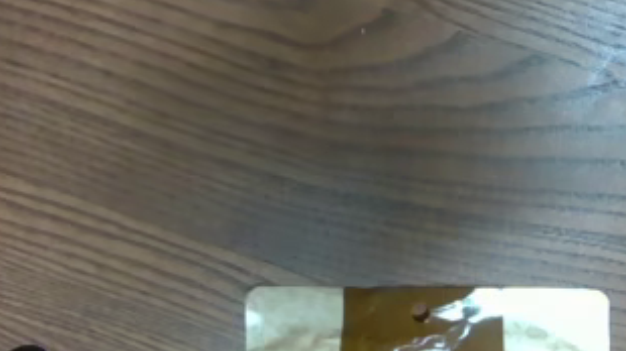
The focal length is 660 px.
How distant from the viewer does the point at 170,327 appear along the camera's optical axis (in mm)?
316

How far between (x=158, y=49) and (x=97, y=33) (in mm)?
28

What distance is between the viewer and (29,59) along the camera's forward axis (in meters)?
0.302

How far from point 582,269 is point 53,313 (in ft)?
0.801

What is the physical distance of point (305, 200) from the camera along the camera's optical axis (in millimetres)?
287

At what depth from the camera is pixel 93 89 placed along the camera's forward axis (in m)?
0.299

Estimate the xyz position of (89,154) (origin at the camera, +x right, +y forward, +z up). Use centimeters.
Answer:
(-9.8, 30.6, 1.0)

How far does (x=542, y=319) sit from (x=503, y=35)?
0.121 m

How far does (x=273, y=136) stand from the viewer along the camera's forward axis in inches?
11.20

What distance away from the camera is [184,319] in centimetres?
31.3

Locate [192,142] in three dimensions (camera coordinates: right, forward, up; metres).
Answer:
(-0.051, 0.294, 0.015)

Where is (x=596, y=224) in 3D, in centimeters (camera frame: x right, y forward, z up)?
(11.8, 26.1, -2.1)

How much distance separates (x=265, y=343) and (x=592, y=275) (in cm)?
14.8

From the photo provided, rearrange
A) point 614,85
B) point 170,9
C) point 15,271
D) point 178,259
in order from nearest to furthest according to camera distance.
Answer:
point 614,85, point 170,9, point 178,259, point 15,271

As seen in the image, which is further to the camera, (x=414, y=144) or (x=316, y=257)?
(x=316, y=257)

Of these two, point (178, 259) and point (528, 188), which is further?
point (178, 259)

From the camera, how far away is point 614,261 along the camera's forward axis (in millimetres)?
263

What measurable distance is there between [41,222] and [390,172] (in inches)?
6.45

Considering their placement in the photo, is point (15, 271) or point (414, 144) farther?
point (15, 271)

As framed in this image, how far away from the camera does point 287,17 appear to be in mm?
272

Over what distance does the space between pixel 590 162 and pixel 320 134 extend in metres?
0.113

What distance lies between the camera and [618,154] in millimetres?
254

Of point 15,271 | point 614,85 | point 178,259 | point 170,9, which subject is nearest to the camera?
point 614,85
